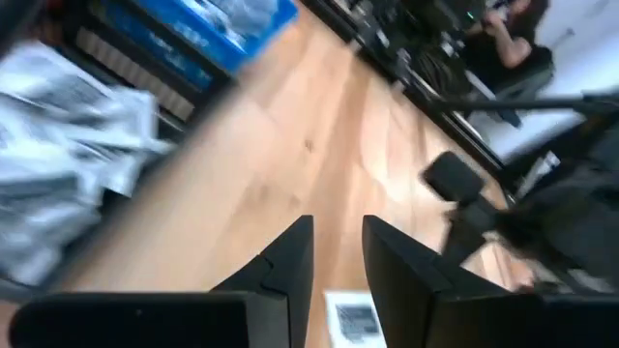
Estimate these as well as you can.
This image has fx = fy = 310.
In the direction the gripper is pointing, would moving 3.2 cm take the fingertips beyond the small white packet @ <355, 332>?
No.
Which way, up or down in the image, would the blue bin @ <230, 56> have to slide to end up at the small white packet @ <355, 332>?
Down.
would sliding the blue bin @ <230, 56> to the right take it further from the gripper?
No.
Would you say my fingertips are to the left of the small white packet @ <355, 332>?
Yes.
